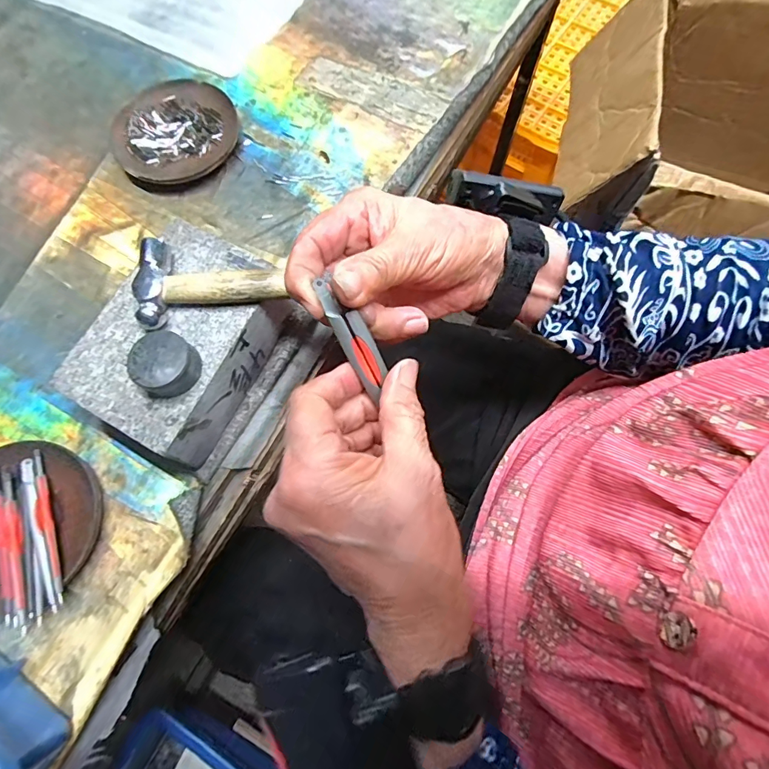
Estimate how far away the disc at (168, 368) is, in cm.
27.2
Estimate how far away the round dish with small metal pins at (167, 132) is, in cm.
40.5
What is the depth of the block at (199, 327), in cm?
31.8
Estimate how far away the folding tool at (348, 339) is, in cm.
20.9
